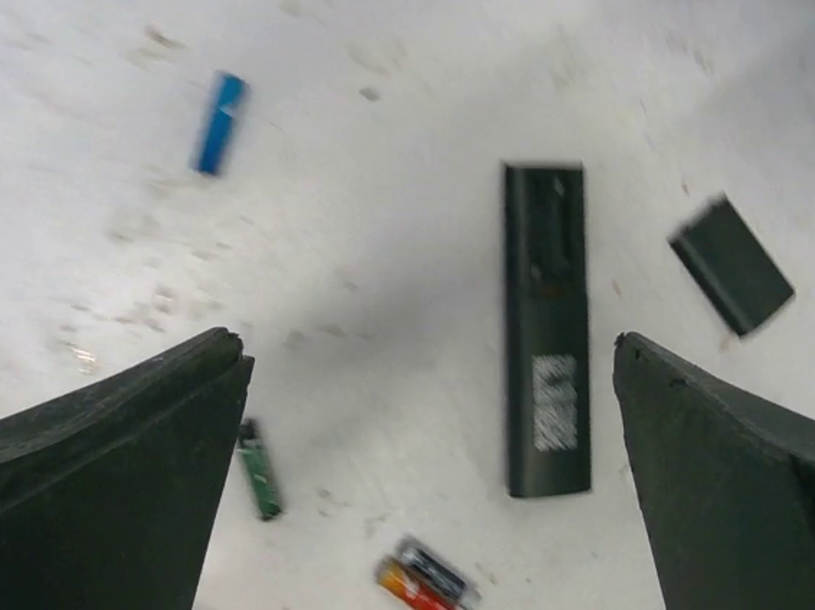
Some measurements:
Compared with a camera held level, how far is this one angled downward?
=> about 81 deg
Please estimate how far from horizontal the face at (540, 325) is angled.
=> about 2 deg
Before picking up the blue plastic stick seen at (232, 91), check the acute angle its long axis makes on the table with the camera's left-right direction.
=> about 76 deg
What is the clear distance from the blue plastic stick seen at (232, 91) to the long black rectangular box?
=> about 11.8 centimeters
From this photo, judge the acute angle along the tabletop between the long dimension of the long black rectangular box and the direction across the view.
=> about 90 deg
